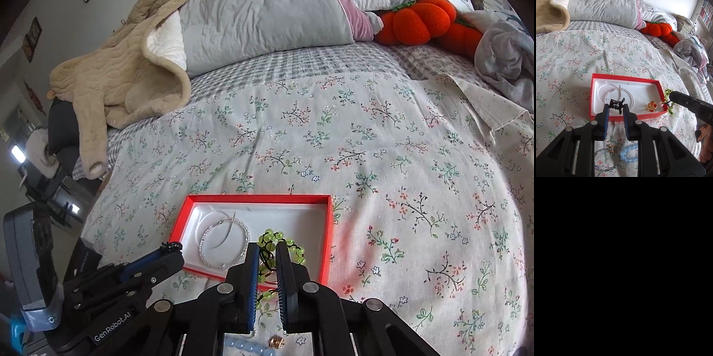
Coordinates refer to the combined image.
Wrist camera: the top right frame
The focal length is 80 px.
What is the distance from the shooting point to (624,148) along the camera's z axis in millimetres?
152

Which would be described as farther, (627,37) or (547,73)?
(627,37)

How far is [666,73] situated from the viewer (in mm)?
372

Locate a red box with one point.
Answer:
[592,95]

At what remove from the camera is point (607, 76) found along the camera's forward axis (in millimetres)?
180

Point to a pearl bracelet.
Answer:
(631, 97)

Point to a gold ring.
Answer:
(652, 106)

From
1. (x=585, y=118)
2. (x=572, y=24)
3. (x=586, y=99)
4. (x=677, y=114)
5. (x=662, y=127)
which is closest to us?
(x=662, y=127)

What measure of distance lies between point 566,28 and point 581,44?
16.8 centimetres

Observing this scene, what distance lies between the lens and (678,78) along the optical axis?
39.3 centimetres

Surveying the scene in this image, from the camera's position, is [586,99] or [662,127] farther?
[586,99]

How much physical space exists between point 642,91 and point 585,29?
0.390 metres

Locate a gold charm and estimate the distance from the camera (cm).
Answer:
[611, 149], 14.9 cm

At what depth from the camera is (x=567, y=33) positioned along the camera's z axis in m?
0.253

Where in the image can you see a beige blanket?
(537,17)

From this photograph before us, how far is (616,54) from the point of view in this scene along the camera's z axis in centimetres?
33.9

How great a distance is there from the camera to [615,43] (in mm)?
345

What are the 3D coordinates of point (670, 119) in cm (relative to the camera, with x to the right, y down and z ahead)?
(15.9, 10.5, 23.8)

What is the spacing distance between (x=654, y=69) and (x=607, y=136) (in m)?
0.319

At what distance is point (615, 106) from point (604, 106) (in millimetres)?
18

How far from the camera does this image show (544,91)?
146 millimetres

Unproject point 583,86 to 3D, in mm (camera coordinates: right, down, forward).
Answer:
(-106, -6, 199)

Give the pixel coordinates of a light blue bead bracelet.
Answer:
(630, 153)
